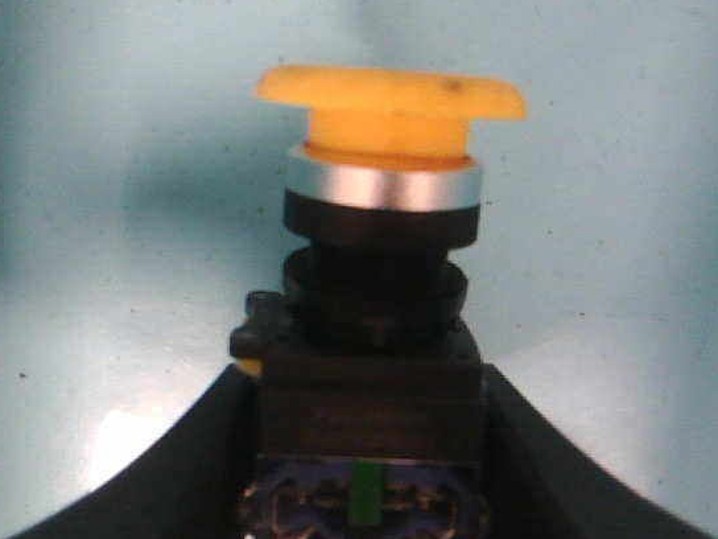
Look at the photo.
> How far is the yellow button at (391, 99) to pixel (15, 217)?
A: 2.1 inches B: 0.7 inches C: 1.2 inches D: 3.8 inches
D
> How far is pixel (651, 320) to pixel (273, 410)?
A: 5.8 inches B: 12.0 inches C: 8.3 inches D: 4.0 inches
D
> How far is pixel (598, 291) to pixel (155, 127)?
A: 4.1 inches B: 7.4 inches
A
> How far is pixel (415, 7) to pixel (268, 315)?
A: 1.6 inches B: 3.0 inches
B
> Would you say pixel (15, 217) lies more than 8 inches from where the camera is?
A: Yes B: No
B
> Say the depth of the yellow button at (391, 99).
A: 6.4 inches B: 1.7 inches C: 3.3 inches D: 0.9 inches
C
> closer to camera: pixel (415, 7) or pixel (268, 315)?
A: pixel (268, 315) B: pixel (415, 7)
A
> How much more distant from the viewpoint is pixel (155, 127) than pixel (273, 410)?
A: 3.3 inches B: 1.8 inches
B
